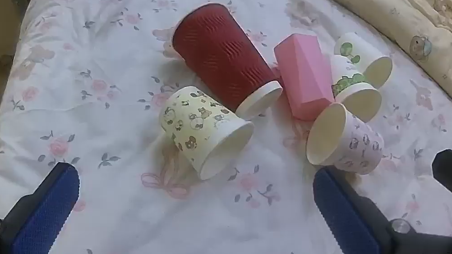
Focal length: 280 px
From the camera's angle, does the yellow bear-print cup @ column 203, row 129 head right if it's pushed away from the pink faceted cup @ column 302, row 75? no
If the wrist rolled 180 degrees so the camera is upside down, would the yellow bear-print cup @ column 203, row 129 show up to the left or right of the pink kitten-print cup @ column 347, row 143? right
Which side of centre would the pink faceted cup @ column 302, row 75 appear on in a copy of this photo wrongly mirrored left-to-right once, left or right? left
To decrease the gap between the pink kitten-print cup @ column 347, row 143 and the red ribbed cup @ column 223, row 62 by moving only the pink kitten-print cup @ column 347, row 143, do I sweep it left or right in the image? left
